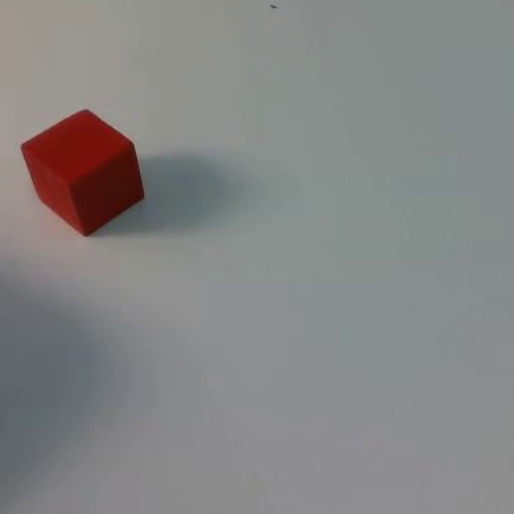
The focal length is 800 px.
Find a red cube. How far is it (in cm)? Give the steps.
Pixel: (81, 161)
Endpoints: (57, 123), (114, 217)
Span in the image = √((114 - 57)² + (217 - 123)²) = 110 px
Actual span ≈ 6.7 cm
Distance from the camera = focal length · actual span / span in the image = 800 · 6.7 / 110 = 48.7 cm
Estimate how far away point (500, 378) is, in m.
0.440
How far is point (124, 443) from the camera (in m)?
0.417
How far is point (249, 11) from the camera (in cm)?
67.0
